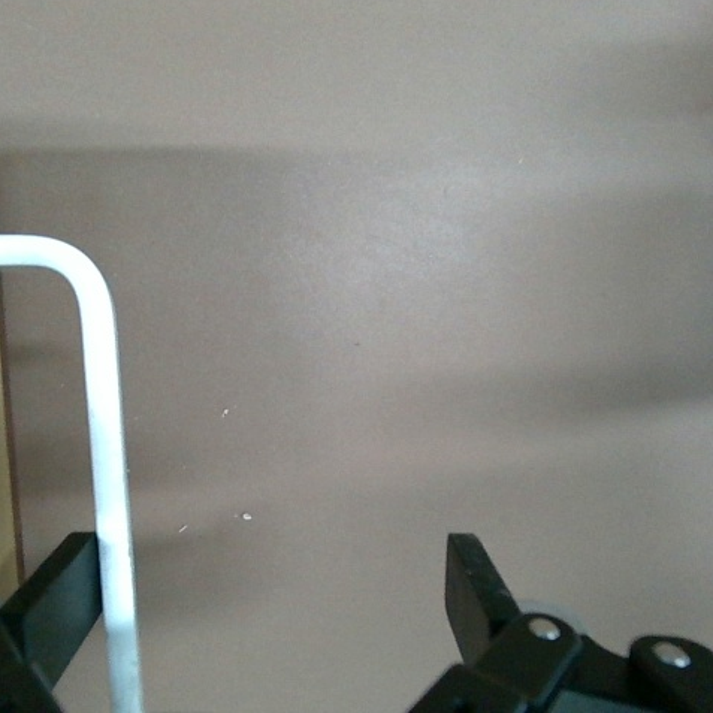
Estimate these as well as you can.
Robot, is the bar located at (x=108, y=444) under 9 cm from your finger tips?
yes
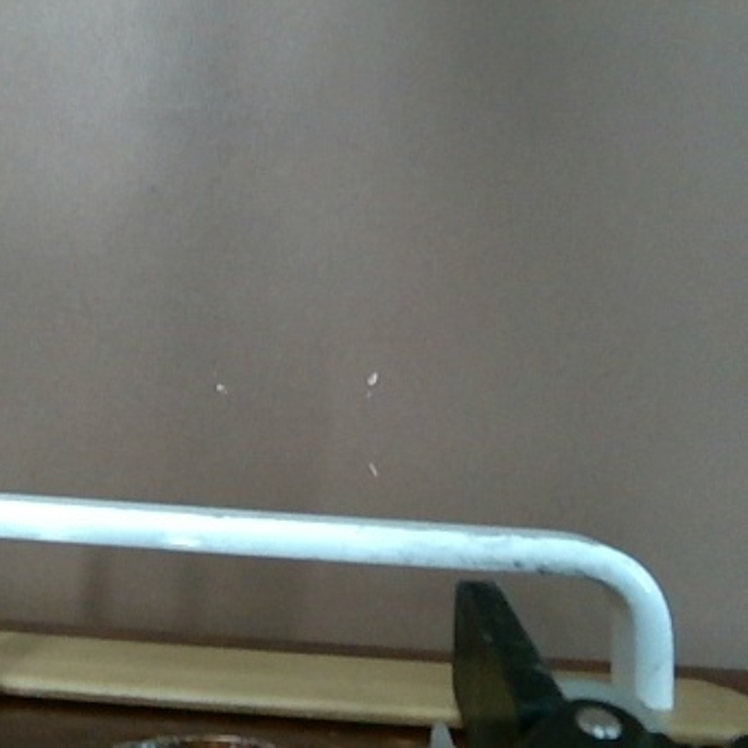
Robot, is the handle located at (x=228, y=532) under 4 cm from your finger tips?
yes
